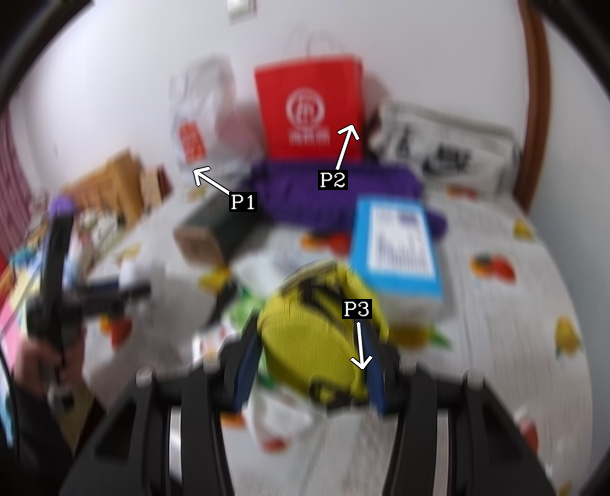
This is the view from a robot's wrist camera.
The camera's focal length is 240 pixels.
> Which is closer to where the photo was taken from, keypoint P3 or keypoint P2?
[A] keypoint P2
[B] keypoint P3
[B] keypoint P3
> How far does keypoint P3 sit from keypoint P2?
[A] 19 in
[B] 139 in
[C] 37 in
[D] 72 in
[A] 19 in
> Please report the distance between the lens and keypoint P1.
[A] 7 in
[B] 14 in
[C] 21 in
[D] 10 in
[C] 21 in
